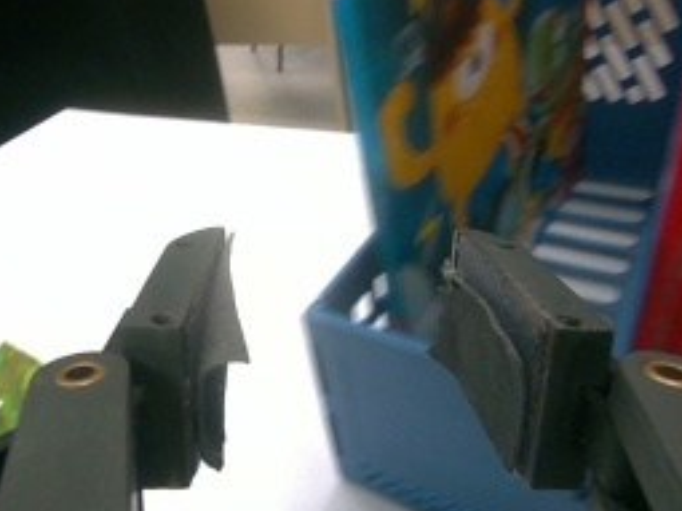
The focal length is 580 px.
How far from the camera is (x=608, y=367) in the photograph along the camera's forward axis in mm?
75

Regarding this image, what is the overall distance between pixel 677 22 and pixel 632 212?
0.103 m

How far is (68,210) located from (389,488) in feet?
1.146

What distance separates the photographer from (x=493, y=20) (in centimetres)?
22.3

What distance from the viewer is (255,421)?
10.45 inches

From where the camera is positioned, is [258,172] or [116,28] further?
[116,28]

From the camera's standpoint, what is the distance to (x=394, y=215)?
7.59 inches

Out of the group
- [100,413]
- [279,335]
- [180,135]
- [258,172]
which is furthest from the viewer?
[180,135]

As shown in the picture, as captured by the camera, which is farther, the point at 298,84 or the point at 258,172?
the point at 298,84

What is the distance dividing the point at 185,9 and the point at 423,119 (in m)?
1.470

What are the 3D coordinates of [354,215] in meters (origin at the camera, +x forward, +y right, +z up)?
(0.390, 0.008, 0.027)

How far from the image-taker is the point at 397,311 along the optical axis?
0.705 ft

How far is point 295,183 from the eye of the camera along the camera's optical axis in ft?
1.424

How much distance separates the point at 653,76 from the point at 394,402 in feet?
0.845

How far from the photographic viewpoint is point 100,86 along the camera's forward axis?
1462 millimetres

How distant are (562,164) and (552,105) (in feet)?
0.160

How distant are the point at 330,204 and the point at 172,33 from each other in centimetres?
131.0

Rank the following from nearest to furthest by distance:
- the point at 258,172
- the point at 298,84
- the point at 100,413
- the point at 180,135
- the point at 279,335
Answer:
1. the point at 100,413
2. the point at 279,335
3. the point at 258,172
4. the point at 180,135
5. the point at 298,84

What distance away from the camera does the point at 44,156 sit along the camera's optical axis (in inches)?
21.11

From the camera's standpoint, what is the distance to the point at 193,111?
1.633 meters

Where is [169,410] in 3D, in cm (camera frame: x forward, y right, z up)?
(7.2, -2.2, -1.9)

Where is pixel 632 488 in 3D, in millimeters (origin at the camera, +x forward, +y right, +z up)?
(69, 32, -26)

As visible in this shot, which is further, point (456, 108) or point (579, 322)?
point (456, 108)
